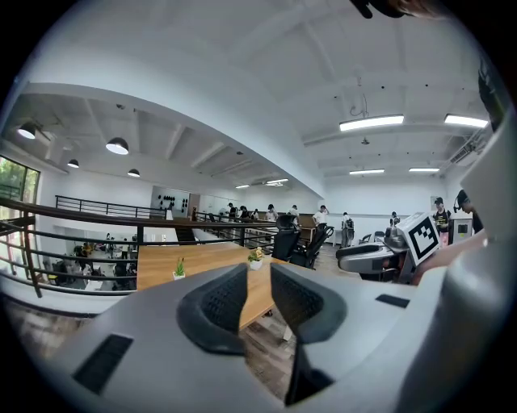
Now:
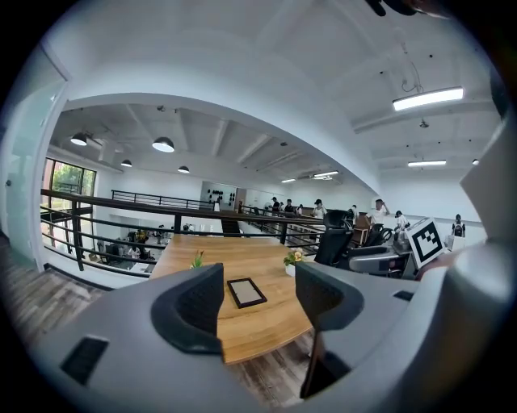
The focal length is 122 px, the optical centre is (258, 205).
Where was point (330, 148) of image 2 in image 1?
[281, 159]
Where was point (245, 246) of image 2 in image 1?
[210, 251]
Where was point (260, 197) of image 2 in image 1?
[214, 202]
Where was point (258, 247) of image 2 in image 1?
[222, 251]
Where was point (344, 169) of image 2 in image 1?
[293, 178]
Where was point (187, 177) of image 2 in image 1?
[137, 181]
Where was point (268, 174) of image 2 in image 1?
[223, 180]
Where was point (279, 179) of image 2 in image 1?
[234, 185]
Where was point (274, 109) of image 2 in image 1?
[234, 122]
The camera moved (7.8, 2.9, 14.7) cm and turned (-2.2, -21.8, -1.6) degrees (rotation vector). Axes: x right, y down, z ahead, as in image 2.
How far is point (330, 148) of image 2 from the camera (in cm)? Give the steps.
Same point in image 1: (281, 159)
Lens distortion: too large to triangulate
Depth by eye ≈ 194.7 cm
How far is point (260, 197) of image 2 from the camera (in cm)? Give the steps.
Same point in image 1: (214, 202)
Lens distortion: small
Corrected for the turn = (214, 202) rotated by (2.2, 21.8, 1.6) degrees = (262, 197)
Shift in x = 262 − 260 = 2 px, too small to triangulate
Depth by eye ≈ 565.0 cm
